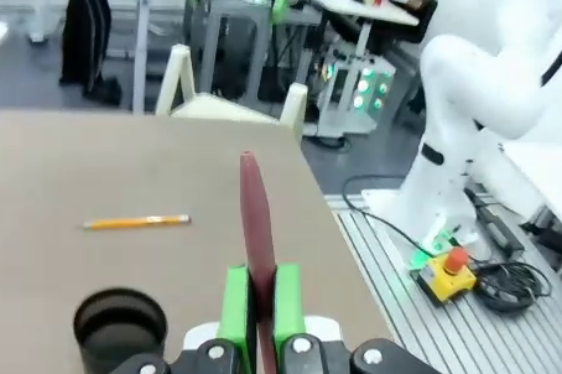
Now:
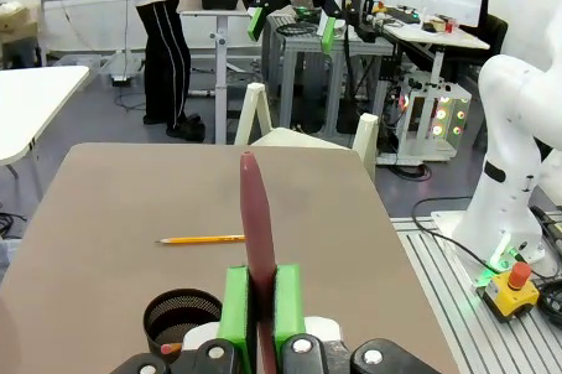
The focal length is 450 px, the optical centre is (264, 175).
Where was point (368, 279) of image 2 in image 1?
[306, 265]
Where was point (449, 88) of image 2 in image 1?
[374, 61]
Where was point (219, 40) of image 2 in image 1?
[142, 0]
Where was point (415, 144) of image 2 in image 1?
[336, 115]
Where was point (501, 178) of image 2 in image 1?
[440, 161]
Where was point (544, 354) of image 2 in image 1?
[481, 339]
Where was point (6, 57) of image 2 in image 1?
out of view
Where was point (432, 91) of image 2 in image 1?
[356, 63]
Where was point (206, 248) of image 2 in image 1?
[133, 230]
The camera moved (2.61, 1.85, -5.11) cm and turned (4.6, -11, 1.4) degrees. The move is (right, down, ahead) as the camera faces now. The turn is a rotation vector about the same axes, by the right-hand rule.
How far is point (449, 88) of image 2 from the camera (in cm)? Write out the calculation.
In image 1: (374, 61)
Lens distortion: too large to triangulate
Depth by eye ~ 277.9 cm
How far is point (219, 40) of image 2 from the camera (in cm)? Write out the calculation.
In image 1: (142, 0)
Lens distortion: too large to triangulate
Depth by eye ~ 237.1 cm
